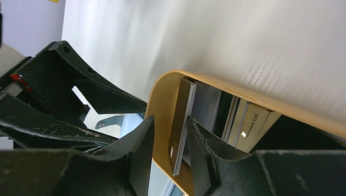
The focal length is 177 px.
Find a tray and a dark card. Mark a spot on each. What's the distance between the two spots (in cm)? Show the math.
Tray: pixel (161, 98), depth ~ 19.4 cm
Dark card: pixel (182, 118), depth ~ 16.5 cm
Offset across the image ~ 2.8 cm
Depth offset = 19.4 - 16.5 = 2.9 cm
Total distance = sqrt(offset across the image**2 + depth offset**2) = sqrt(2.8**2 + 2.9**2) = 4.0 cm
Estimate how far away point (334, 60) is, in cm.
11.7
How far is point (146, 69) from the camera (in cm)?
26.8
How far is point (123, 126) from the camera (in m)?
0.298
